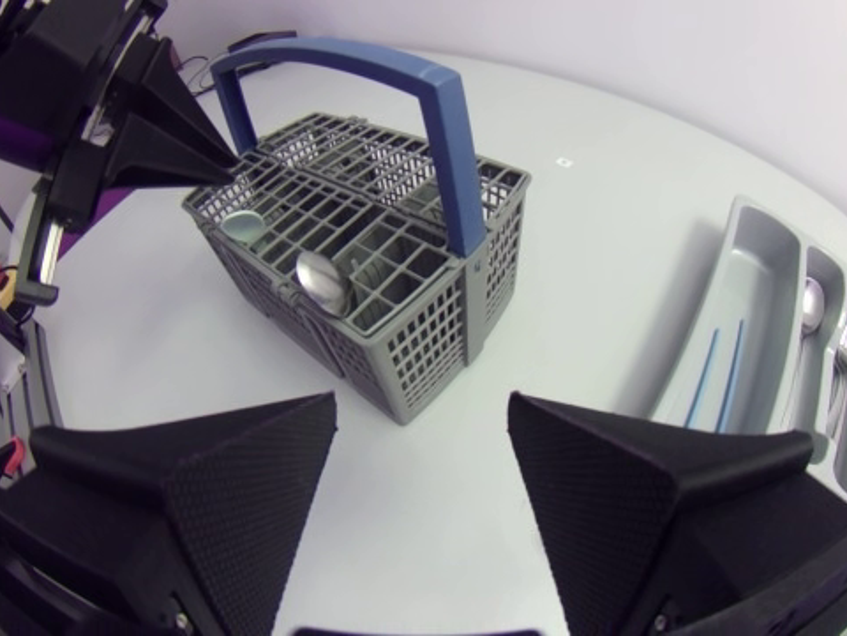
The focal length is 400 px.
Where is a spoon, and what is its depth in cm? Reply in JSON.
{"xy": [323, 281], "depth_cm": 18.6}
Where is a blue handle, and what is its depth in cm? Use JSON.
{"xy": [397, 69], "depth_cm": 14.2}
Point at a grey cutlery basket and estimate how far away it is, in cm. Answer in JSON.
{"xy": [378, 219], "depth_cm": 21.9}
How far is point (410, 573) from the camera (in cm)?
20.5
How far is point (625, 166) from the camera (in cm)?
42.9
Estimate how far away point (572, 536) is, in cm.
7.3
